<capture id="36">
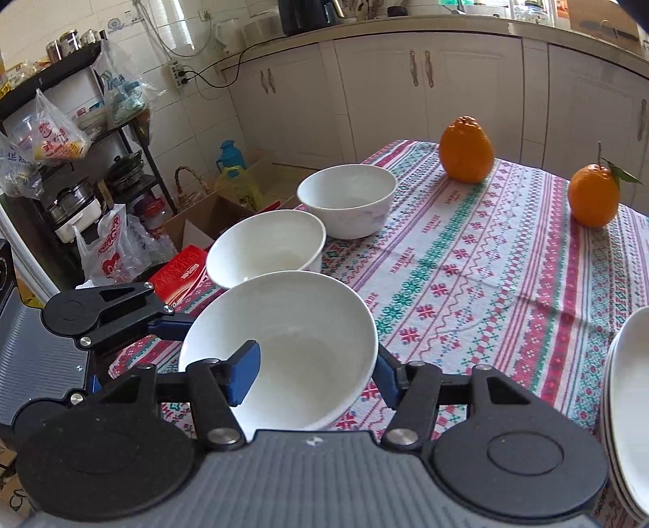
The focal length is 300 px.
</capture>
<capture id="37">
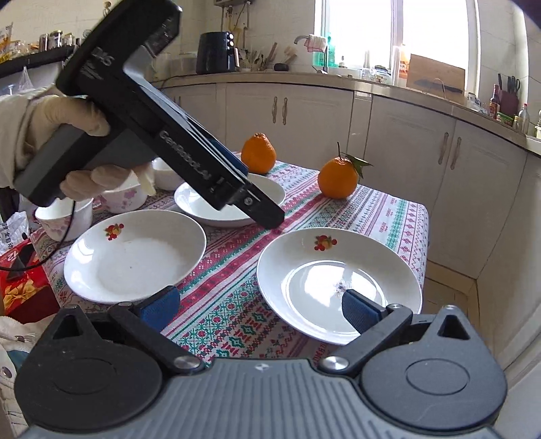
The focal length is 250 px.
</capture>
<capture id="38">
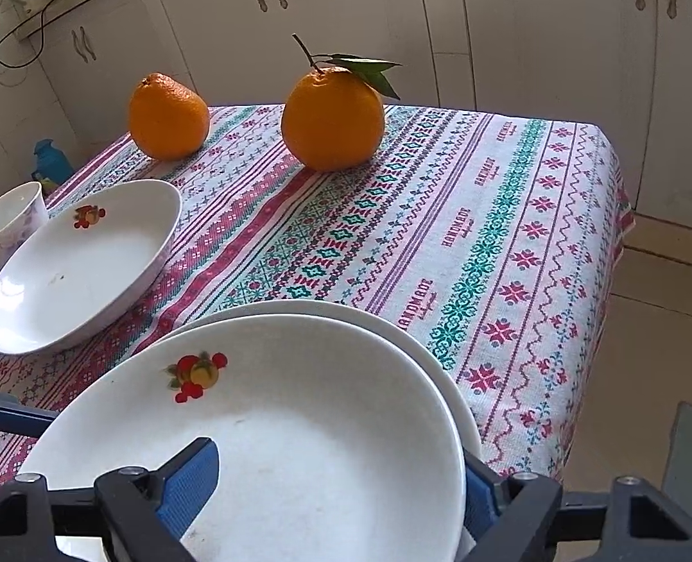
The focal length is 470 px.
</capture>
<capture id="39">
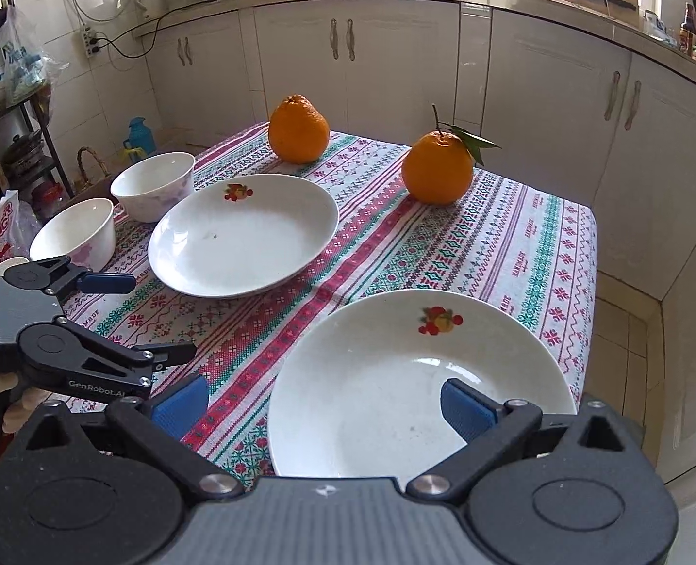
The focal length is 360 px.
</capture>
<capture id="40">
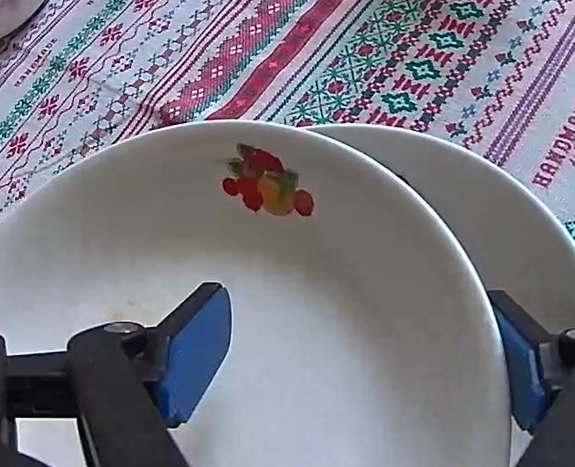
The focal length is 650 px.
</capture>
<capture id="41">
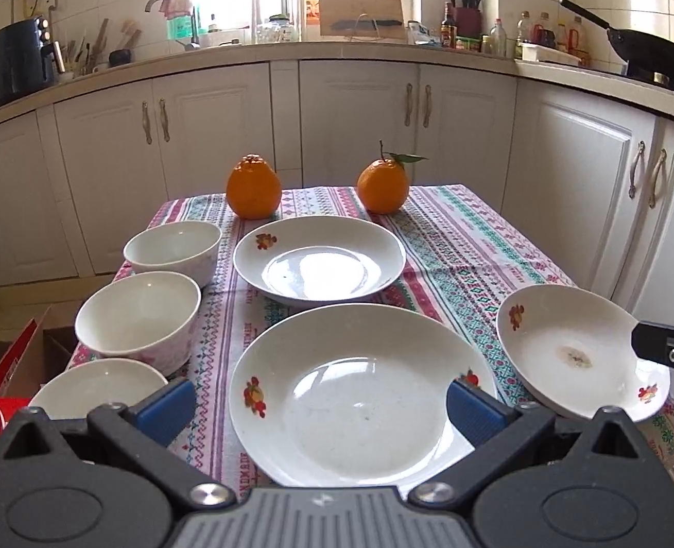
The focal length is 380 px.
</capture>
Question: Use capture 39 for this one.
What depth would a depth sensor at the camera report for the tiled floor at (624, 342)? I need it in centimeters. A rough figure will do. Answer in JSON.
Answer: {"result_cm": 89}

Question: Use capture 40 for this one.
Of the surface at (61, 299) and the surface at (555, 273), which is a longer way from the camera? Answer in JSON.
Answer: {"result": "surface at (61, 299)"}

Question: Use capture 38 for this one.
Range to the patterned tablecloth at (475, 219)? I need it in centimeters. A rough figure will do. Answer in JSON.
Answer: {"result_cm": 30}

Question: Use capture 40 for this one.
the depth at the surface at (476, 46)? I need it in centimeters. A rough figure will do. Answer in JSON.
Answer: {"result_cm": 25}

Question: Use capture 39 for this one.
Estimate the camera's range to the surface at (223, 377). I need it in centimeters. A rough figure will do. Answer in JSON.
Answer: {"result_cm": 24}

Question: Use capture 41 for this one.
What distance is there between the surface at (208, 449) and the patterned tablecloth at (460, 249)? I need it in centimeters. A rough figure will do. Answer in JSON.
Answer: {"result_cm": 39}

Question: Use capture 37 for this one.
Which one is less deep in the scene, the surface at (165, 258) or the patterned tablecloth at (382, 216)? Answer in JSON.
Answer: {"result": "surface at (165, 258)"}

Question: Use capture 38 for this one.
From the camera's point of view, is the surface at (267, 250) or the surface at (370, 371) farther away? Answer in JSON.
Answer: {"result": "surface at (267, 250)"}

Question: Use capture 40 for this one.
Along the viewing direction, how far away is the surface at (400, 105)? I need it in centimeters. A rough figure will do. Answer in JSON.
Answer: {"result_cm": 25}

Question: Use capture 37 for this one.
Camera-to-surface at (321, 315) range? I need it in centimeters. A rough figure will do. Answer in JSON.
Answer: {"result_cm": 24}

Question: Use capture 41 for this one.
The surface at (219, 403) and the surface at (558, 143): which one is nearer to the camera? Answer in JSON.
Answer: {"result": "surface at (219, 403)"}

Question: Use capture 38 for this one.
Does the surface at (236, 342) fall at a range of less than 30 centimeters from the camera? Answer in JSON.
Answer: {"result": true}

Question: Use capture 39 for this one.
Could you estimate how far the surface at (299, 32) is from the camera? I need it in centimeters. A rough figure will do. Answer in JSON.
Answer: {"result_cm": 102}

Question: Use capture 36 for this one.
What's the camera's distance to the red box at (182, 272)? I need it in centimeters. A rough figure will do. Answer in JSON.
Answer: {"result_cm": 61}

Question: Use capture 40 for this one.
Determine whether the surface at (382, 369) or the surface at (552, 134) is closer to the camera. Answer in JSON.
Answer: {"result": "surface at (382, 369)"}

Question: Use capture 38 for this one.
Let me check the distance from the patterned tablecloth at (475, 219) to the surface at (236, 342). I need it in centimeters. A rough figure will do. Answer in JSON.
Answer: {"result_cm": 18}

